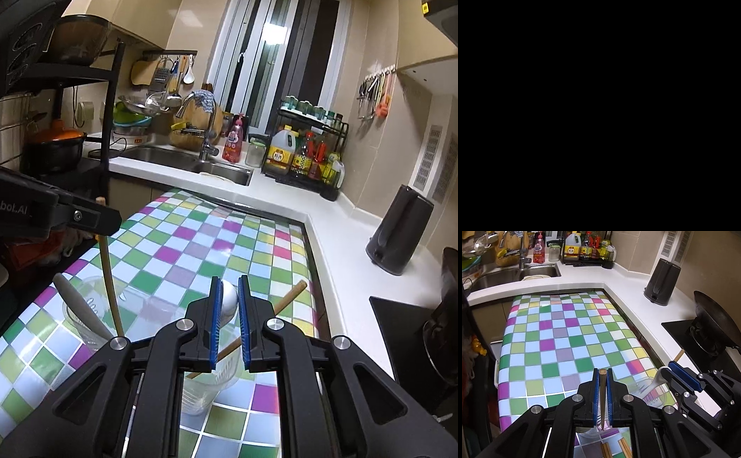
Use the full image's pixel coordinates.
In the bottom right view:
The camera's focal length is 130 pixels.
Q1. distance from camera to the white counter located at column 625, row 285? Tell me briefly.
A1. Estimated at 29.1 in.

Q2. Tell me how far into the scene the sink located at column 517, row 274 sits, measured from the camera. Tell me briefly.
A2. Looks like 28.2 in.

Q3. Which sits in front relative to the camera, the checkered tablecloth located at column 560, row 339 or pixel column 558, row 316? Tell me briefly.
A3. The nearer one is the checkered tablecloth located at column 560, row 339.

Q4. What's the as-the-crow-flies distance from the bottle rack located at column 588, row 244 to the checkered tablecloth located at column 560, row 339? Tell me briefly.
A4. ~33.9 in

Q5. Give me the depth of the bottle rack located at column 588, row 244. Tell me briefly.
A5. Roughly 32.3 in.

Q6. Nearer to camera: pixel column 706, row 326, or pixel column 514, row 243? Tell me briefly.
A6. Pixel column 706, row 326 is closest.

